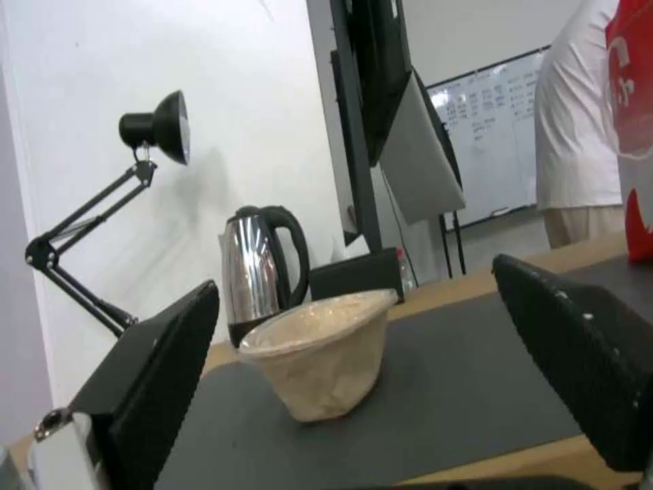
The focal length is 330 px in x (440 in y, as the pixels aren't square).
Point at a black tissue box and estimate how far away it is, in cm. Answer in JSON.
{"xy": [373, 271], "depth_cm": 76.7}
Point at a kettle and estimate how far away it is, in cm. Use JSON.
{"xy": [257, 293], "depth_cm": 76.0}
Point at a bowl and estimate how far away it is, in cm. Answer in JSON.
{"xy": [318, 352], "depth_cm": 28.2}
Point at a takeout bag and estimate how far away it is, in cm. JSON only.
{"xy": [629, 33], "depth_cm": 42.9}
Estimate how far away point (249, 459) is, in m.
0.30
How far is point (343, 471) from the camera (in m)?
0.25
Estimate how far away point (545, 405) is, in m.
0.26
